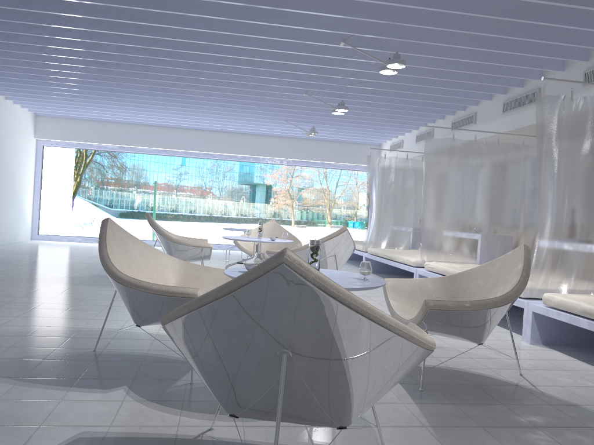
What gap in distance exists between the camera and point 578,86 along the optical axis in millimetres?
4947

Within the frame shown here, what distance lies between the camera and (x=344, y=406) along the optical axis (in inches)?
58.7

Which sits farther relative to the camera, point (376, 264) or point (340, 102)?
point (376, 264)

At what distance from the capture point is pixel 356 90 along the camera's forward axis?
21.8ft

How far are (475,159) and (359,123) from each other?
3077 millimetres

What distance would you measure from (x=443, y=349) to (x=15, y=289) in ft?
12.3

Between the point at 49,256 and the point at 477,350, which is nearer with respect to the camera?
the point at 477,350

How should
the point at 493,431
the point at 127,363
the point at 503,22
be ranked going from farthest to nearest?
the point at 503,22, the point at 127,363, the point at 493,431

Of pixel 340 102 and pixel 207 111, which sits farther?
pixel 207 111

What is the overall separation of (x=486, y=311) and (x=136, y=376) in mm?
1743

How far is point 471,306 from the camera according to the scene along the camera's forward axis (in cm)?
248

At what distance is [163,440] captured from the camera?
185 cm

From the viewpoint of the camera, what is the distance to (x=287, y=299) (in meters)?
1.28

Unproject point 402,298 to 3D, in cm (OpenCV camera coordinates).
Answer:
(65, 47, 320)

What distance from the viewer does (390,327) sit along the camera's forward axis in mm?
1358

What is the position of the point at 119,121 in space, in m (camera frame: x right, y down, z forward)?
(-3.54, -2.02, 10.25)

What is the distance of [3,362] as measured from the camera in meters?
2.60

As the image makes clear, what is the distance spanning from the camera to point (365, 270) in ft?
8.51

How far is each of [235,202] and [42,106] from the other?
4784 mm

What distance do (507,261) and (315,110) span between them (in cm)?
545

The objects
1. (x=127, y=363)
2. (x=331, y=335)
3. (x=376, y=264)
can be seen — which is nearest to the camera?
(x=331, y=335)

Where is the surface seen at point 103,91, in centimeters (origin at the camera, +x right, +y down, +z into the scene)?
(-283, -191, 753)

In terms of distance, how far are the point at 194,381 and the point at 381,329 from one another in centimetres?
145
